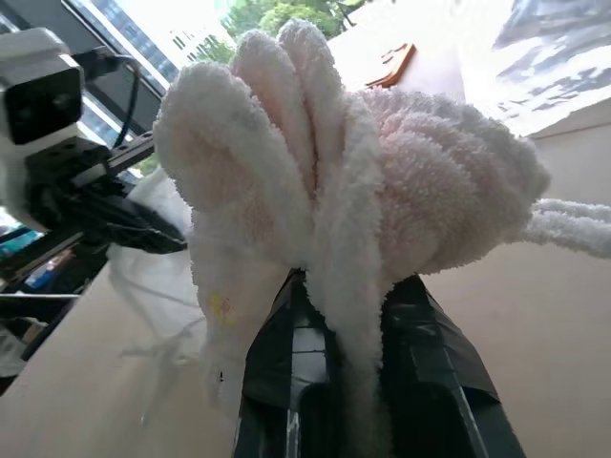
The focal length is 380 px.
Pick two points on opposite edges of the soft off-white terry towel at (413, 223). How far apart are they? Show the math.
True span ≈ 8.1 cm
Edges: (193, 266), (539, 199)
Apparent span = √((539 − 193)² + (266 − 199)²) = 352 px
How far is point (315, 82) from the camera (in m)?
0.071
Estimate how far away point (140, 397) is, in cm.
28.5
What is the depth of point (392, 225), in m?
0.063
